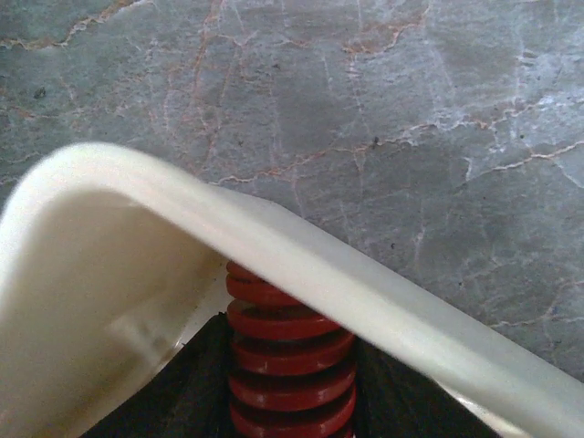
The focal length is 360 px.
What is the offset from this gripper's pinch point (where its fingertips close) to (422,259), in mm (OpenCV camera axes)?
(34, -23, 3)

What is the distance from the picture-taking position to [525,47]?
90 millimetres

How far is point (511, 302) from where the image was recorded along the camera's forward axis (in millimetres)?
97

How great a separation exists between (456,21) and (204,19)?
0.217ft

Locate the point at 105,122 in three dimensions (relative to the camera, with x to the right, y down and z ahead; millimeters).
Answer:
(-55, -29, 101)

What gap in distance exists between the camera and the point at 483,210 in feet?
0.313

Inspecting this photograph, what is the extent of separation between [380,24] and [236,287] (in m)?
0.076

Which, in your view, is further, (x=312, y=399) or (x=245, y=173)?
(x=245, y=173)

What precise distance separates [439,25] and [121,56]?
0.282 feet

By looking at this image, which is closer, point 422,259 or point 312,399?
point 312,399

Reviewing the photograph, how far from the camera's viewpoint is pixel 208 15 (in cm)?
9.5

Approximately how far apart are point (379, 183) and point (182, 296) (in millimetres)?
65

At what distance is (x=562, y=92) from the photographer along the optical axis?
0.090m

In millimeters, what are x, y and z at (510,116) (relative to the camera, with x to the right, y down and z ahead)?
(56, -28, 92)

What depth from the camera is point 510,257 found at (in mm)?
96

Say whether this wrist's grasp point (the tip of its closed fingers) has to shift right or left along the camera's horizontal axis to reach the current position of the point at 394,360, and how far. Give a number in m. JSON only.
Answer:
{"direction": "right", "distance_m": 0.018}

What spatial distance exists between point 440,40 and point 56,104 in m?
0.108

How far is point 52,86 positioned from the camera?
0.101m

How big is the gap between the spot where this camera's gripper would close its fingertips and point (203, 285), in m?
0.033

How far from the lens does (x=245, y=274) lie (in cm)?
8.6

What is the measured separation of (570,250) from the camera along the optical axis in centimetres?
9.5

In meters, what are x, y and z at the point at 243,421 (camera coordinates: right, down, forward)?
(-0.012, 0.043, 0.077)

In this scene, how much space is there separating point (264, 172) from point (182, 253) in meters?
0.032

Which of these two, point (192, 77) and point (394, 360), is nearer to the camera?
point (394, 360)
